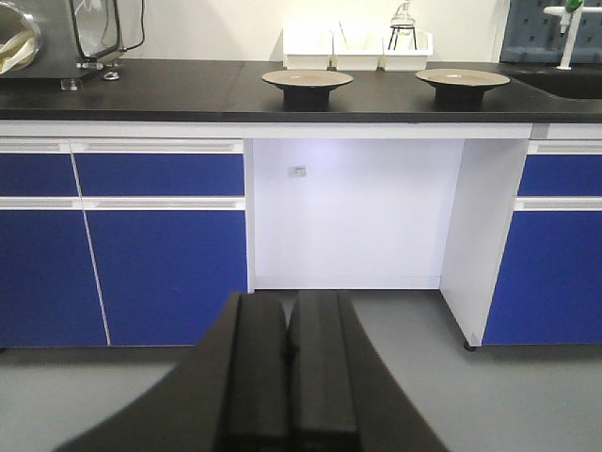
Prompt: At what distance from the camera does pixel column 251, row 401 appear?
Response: 8 cm

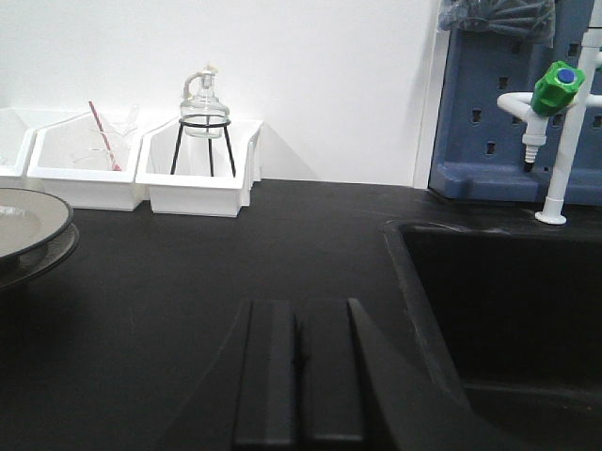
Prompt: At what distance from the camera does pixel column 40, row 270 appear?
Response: 43 cm

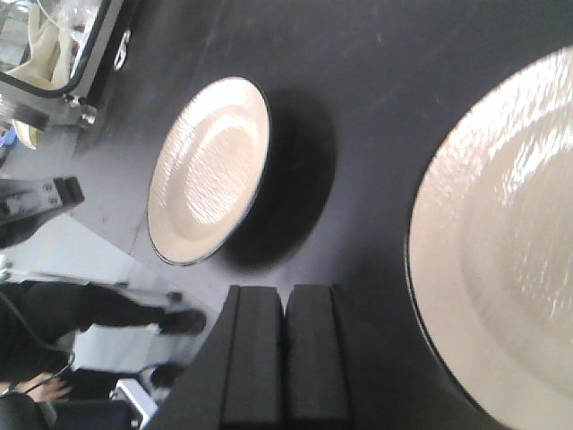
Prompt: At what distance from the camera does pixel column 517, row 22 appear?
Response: 34 cm

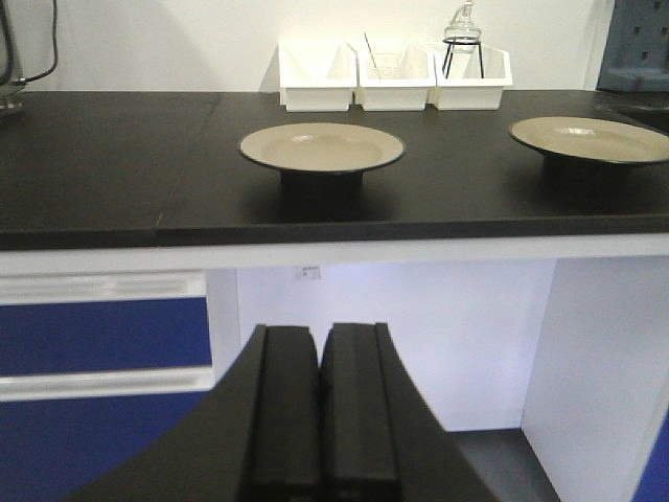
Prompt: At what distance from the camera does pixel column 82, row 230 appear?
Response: 58 cm

